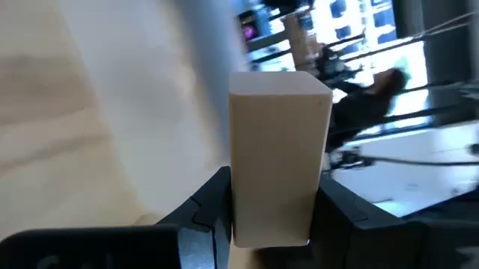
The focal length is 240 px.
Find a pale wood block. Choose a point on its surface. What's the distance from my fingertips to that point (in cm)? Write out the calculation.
Where the fingertips would meet: at (264, 179), depth ≈ 11.0 cm
Pale wood block: at (277, 149), depth ≈ 7.5 cm
Ahead = object depth - fingertip depth = 7.5 - 11.0 = -3.5 cm
Right of the fingertips ≈ 0.1 cm
Down from the fingertips ≈ -1.5 cm
Total distance = sqrt(ahead^2 + right^2 + down^2) = sqrt((-3.5)^2 + 0.1^2 + (-1.5)^2) = 3.8 cm
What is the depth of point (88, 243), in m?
0.04
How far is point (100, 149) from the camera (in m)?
0.13
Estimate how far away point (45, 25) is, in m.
0.12
